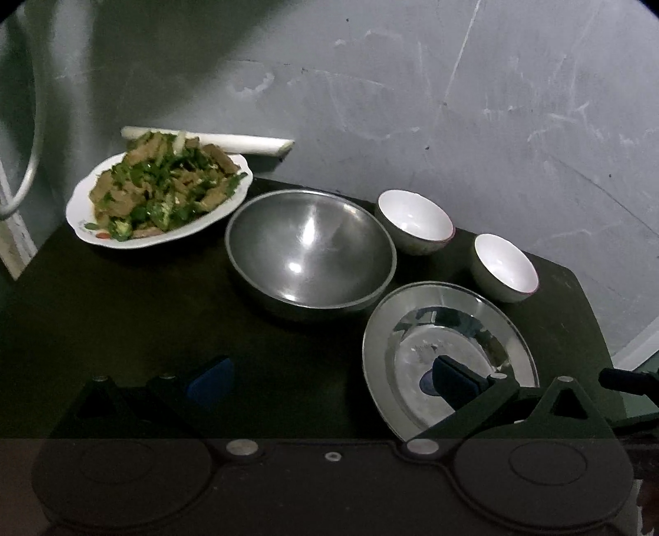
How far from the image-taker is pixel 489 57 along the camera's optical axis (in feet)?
0.715

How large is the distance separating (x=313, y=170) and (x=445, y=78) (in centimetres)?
18.1

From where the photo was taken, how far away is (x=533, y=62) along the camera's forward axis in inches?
8.15

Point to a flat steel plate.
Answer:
(448, 351)

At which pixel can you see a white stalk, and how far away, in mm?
[214,140], 296 mm

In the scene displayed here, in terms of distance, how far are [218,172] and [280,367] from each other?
7.70 inches

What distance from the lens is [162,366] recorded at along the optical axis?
184mm

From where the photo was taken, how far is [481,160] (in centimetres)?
30.5

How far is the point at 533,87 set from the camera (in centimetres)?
22.8

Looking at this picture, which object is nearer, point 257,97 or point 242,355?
point 242,355

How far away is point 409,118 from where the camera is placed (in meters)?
0.285

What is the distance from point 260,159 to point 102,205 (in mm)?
186

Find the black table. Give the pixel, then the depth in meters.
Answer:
[124, 313], 0.199 meters

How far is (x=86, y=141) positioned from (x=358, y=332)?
457mm

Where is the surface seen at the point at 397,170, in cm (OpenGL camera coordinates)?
(7.2, 12.7, -33.2)

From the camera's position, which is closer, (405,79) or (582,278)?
(405,79)

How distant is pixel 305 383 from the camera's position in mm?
202

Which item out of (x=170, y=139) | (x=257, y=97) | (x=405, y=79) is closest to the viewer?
(x=170, y=139)

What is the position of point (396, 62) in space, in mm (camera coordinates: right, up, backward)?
(61, 214, -242)

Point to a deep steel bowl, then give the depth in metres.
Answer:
(309, 252), 0.259 metres

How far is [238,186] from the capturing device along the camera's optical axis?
277mm

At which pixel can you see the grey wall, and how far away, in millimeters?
(411,103), 272 millimeters
